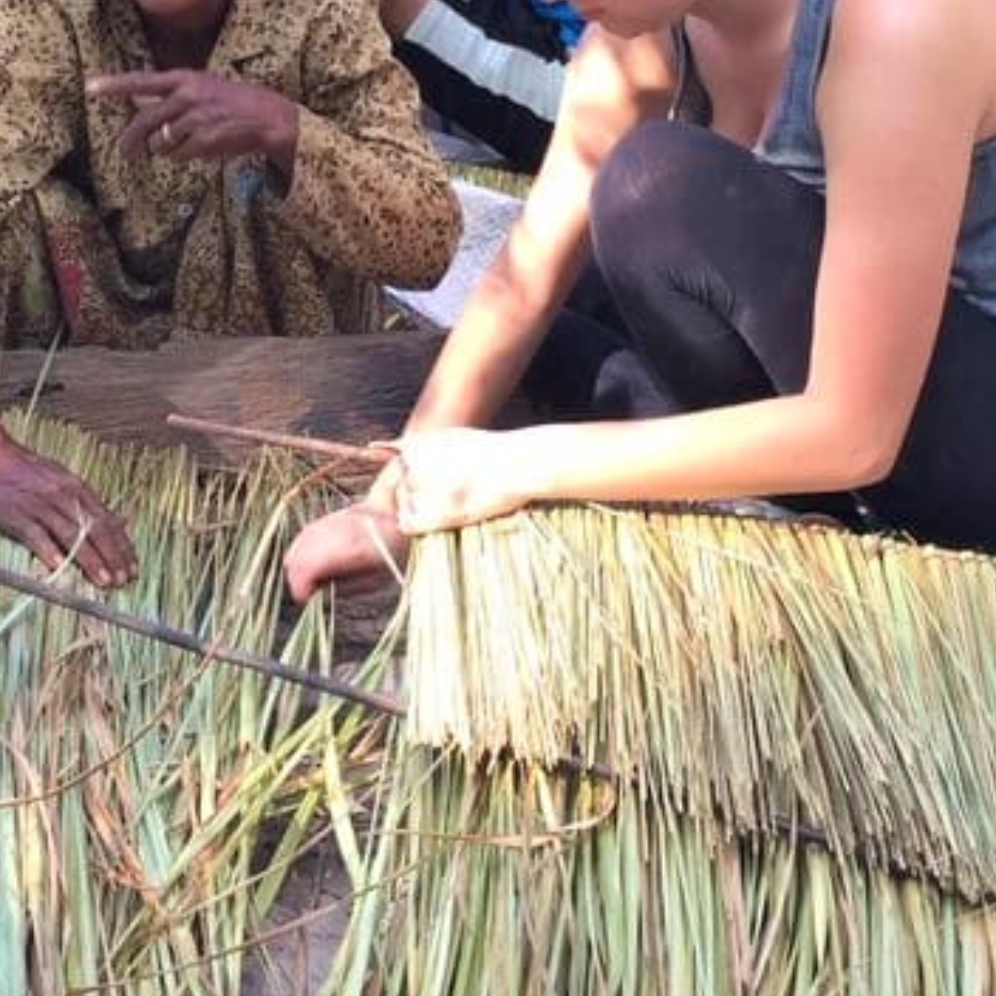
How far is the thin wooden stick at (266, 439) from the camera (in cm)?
196.4
